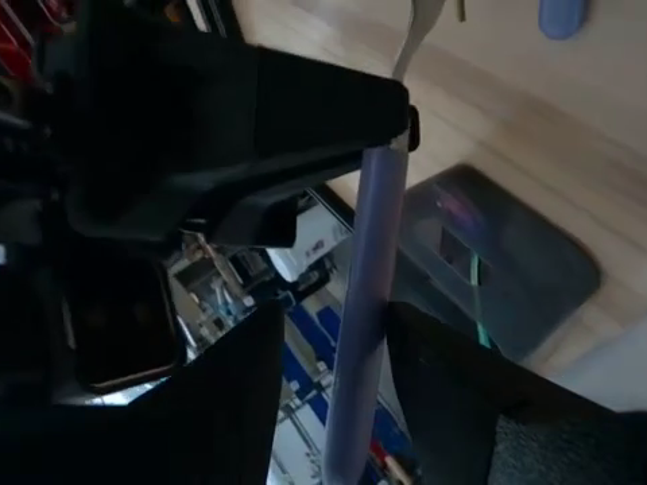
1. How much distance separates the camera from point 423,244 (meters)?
Maybe 0.267 m.
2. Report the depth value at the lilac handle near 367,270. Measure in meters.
Close to 0.105 m.
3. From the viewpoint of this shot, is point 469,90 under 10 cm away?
no
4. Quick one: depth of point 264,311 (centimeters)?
It's roughly 9.5 cm from the lens.
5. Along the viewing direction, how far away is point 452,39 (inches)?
I'd estimate 9.9 in.
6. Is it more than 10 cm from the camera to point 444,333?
no
